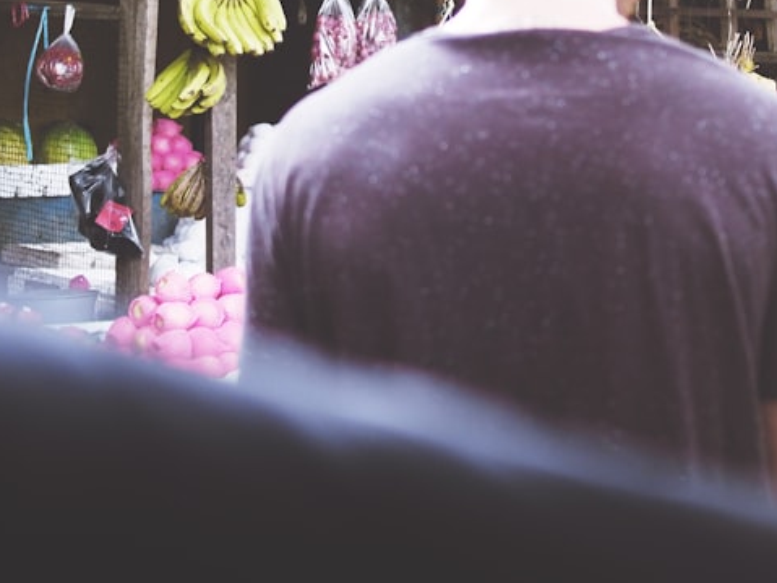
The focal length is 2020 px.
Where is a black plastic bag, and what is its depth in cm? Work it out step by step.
Pixel: (104, 207)
Edges: (91, 159), (119, 255)
Apparent span = √((119 - 91)² + (255 - 159)²) = 100 px
Real span ≈ 24.4 cm
Distance from the camera = focal length × real span / apparent span = 2020 × 24.4 / 100 = 492.9 cm
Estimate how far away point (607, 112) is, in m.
2.418
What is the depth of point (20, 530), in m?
1.817
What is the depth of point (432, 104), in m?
2.439
